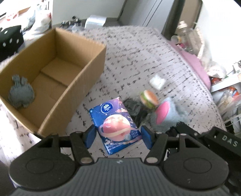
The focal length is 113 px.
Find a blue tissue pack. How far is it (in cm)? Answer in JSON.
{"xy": [116, 126], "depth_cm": 12.9}
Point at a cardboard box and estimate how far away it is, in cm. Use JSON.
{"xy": [84, 75], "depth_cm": 16.2}
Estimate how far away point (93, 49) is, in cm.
21.0
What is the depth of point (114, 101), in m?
0.149
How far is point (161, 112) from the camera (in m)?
0.220
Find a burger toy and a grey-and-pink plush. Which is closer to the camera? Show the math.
Burger toy: at (149, 98), depth ≈ 23.9 cm
Grey-and-pink plush: at (168, 114), depth ≈ 20.5 cm
Compare the depths: 20.5 < 23.9
Answer: grey-and-pink plush
